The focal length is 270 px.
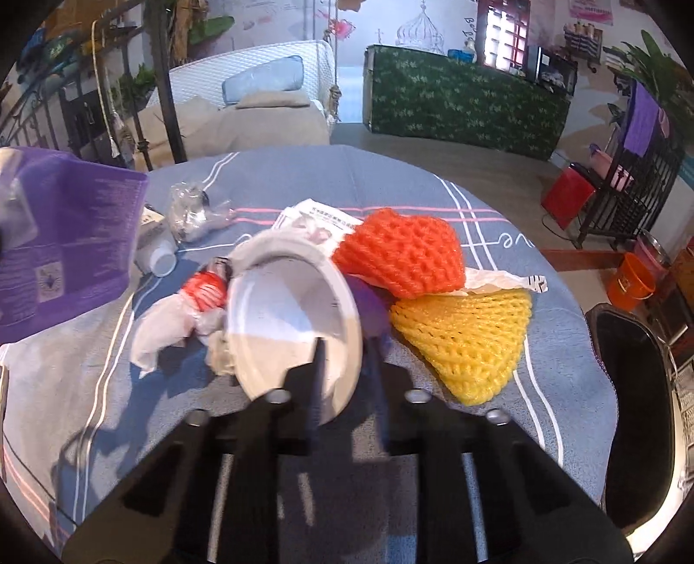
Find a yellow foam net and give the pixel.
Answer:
(469, 339)

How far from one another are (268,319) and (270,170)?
265 mm

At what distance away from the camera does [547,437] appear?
10.5 cm

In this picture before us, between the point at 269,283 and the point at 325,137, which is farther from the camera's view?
the point at 325,137

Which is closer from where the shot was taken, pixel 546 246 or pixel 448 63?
pixel 546 246

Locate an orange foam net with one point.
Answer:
(399, 252)

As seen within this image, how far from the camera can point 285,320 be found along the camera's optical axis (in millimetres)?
134

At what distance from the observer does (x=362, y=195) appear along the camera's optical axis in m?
0.282

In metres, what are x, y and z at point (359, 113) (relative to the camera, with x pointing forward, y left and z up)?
(2.074, -0.093, 1.518)

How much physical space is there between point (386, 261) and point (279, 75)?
1664mm

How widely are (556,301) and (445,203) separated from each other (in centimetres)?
15.3

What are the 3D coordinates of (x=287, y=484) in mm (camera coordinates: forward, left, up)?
(102, 31, -102)

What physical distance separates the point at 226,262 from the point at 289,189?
17.3 cm

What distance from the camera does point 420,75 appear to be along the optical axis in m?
1.480

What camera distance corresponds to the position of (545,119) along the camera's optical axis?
5.248ft

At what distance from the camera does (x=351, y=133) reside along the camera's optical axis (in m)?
1.875

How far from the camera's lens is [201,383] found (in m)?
0.141

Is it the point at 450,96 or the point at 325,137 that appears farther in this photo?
the point at 450,96

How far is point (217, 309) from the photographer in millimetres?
136
